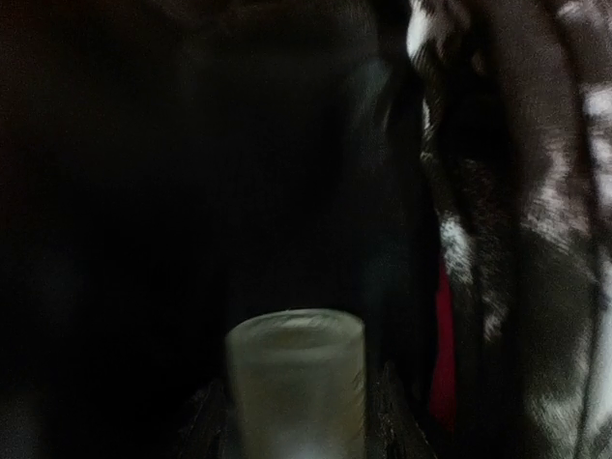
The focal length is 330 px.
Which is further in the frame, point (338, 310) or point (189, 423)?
point (338, 310)

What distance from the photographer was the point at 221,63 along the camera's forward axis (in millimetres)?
92

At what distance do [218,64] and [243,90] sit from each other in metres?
0.012

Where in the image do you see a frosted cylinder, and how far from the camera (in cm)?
(296,384), 8.2 cm

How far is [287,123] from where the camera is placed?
96mm

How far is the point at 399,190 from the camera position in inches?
3.44

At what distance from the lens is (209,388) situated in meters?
0.082

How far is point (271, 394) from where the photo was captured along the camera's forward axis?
8.2cm

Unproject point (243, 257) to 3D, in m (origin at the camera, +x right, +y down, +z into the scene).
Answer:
(-0.017, 0.008, 0.089)

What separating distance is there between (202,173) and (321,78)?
0.047 meters

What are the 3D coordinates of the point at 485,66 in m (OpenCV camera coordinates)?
(0.031, -0.028, 0.046)

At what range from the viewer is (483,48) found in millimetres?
45

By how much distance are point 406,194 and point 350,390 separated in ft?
0.182

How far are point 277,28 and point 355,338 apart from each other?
98 mm

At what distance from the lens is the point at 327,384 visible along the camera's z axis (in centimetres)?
8.2

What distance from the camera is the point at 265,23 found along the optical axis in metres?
0.095

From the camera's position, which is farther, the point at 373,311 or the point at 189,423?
the point at 373,311
